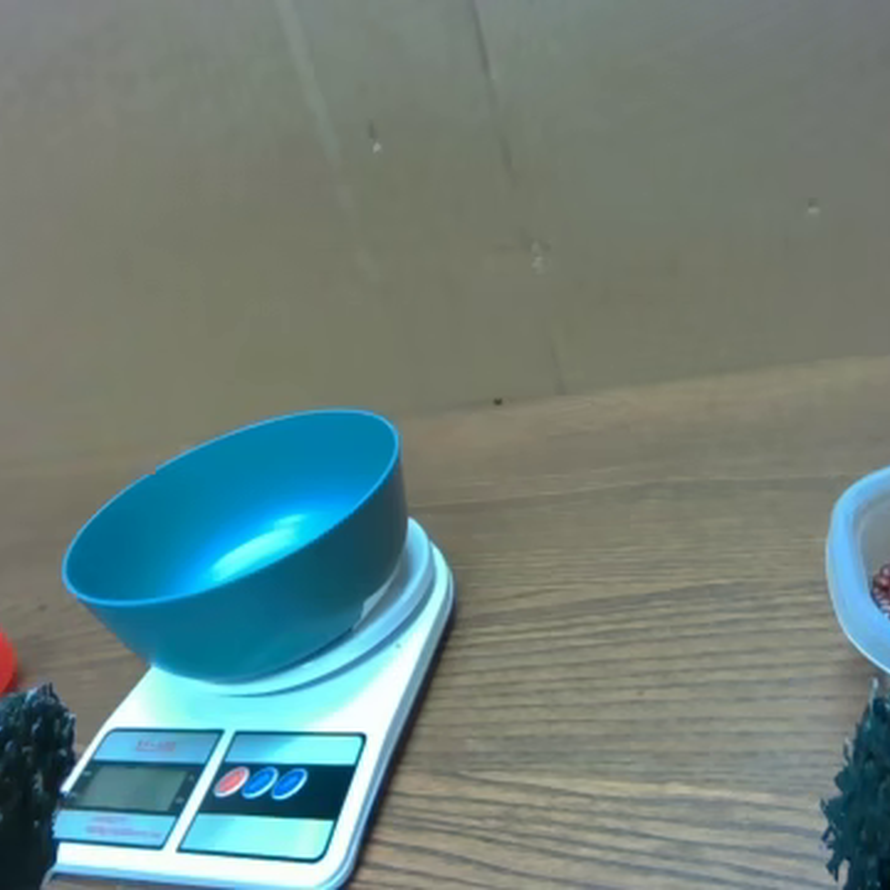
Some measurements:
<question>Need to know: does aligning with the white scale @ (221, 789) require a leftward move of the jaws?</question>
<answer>yes</answer>
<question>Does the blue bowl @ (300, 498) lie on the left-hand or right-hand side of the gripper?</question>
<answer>Left, no doubt.</answer>
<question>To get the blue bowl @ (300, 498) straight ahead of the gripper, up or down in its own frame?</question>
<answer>Go down.</answer>
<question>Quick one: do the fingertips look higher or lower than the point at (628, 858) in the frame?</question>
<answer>The fingertips are higher in the frame.</answer>
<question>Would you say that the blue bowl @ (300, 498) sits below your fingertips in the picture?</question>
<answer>No.</answer>
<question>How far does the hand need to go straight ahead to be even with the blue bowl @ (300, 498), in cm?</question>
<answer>About 33.8 centimetres, forward only.</answer>
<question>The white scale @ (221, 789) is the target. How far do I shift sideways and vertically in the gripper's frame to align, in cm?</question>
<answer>You'd move 10.3 centimetres left and 19.9 centimetres down.</answer>
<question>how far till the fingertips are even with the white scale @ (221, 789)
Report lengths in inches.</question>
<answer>The white scale @ (221, 789): 6.7 inches.</answer>
